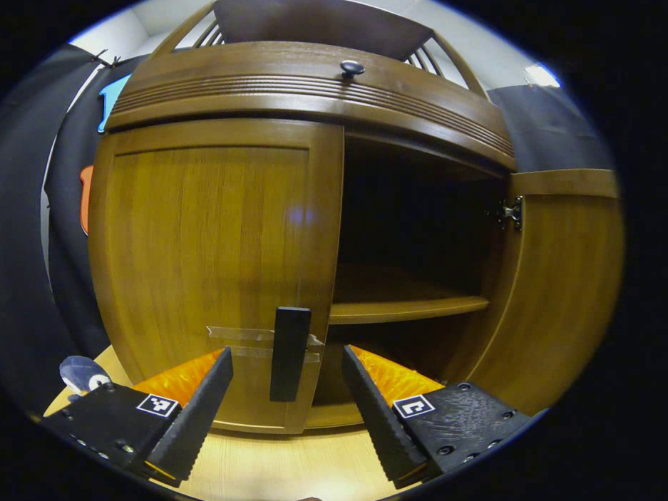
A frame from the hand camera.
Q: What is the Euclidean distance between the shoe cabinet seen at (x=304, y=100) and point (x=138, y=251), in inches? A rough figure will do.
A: 9
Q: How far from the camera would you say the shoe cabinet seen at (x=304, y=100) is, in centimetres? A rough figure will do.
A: 17
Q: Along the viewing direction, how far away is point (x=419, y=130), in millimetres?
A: 203
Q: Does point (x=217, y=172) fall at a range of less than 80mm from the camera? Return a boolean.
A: False
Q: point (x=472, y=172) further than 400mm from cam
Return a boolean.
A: False
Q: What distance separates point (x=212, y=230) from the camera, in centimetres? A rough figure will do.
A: 18
